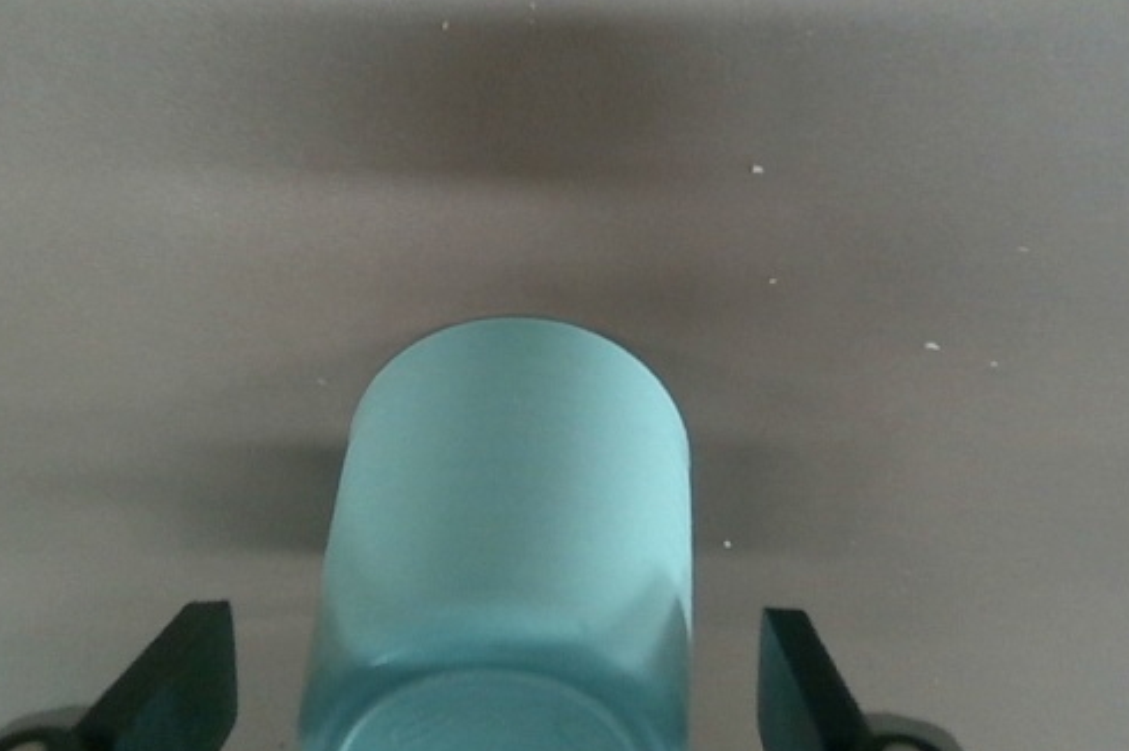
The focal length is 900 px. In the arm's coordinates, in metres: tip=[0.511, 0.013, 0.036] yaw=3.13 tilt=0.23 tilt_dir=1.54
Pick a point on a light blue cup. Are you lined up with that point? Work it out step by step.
Light blue cup: pixel (496, 694)
Spot straight below the gripper: (507, 629)
Offset right in the image ≈ 0.002 m
Offset up in the image ≈ 0.025 m, after correcting for the viewing angle (in raw pixels, the point is below the landing spot)
Image right, in the arm's axes = (cos(yaw), sin(yaw)) = (cos(3.13), sin(3.13)) = (-1.000, 0.012)
Image up, in the arm's axes = (-sin(yaw), cos(yaw)) = (-0.012, -1.000)
Move = offset right · image right + offset up · image up = 0.002 · (-1.000, 0.012) + 0.025 · (-0.012, -1.000) = (-0.002, -0.025) m
Target = tip + move = (0.511, 0.013) + (-0.002, -0.025) = (0.509, -0.012) m
Length of the move = √((-0.002)² + (-0.025)²) = 0.025 m
Lined up (within 0.02 m)? 0.025 ≥ 0.02, so no
